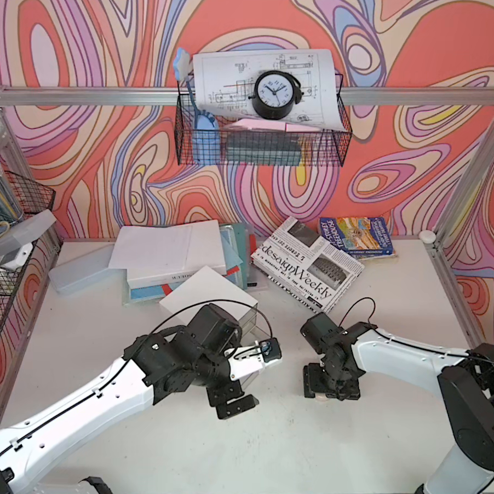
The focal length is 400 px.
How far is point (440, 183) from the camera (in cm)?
113.6
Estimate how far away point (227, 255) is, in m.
1.121
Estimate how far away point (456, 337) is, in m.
1.028
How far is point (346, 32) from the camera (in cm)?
84.2
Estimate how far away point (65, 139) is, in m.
1.011
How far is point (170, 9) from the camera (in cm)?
81.1
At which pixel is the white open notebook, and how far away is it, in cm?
(148, 254), 111.3 cm
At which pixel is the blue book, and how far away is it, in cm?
(367, 236), 116.5 cm
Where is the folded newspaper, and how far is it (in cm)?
(298, 258), 108.6 cm
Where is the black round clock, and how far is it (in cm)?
(276, 93), 81.2 cm
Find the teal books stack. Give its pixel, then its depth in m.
(240, 259), 1.116 m
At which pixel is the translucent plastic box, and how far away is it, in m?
(81, 267), 1.149 m
